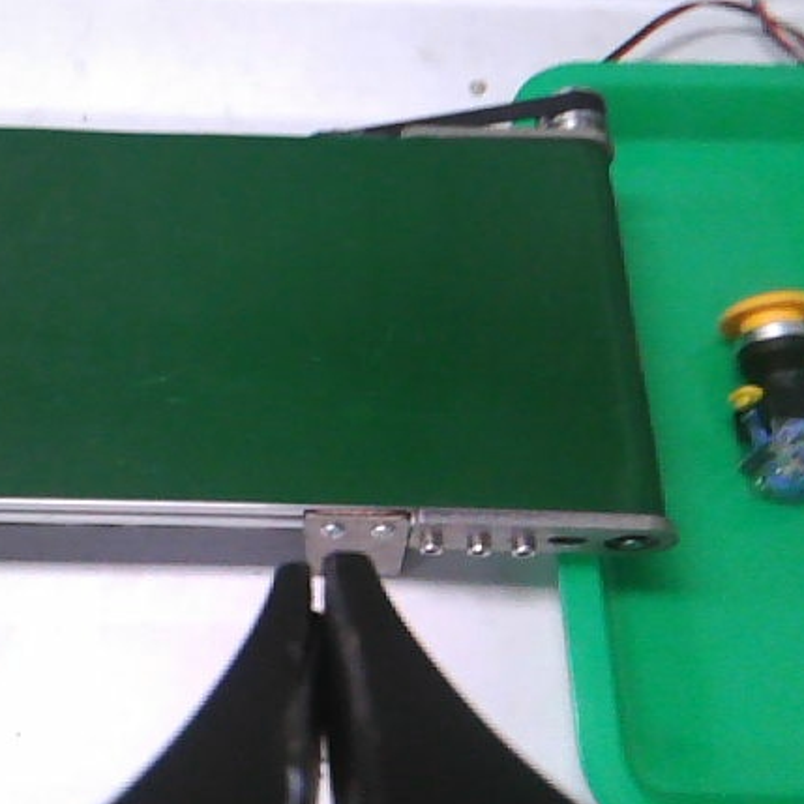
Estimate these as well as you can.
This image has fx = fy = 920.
fingers to the green tray at 746,658 forward along the approach axis (cm) = 17.5
the green tray at 746,658 L/R of the gripper = right
